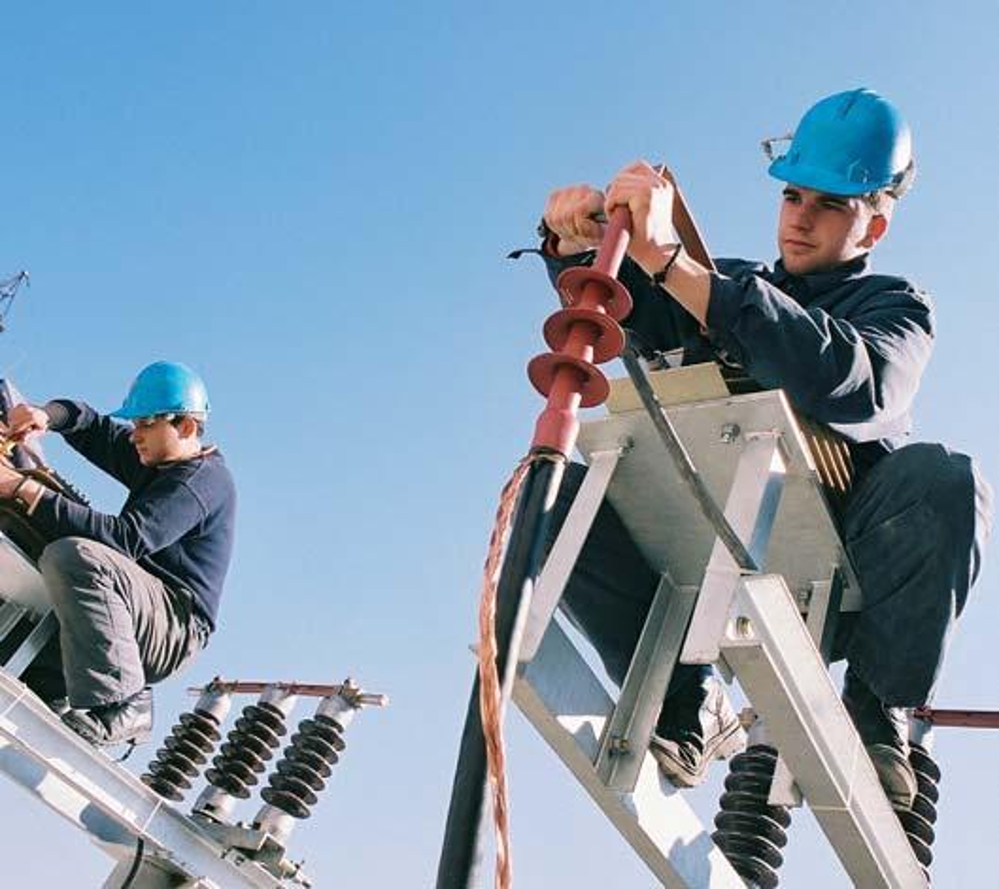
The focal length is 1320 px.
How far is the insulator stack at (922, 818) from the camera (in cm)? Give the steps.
Endpoints: (912, 743), (927, 877)
Physical size ≈ 34.0 cm
Size in pixels = √((927 - 912)² + (877 - 743)²) = 135 px
Distance from the camera = focal length × physical size / size in pixels = 1320 × 34.0 / 135 = 332.4 cm
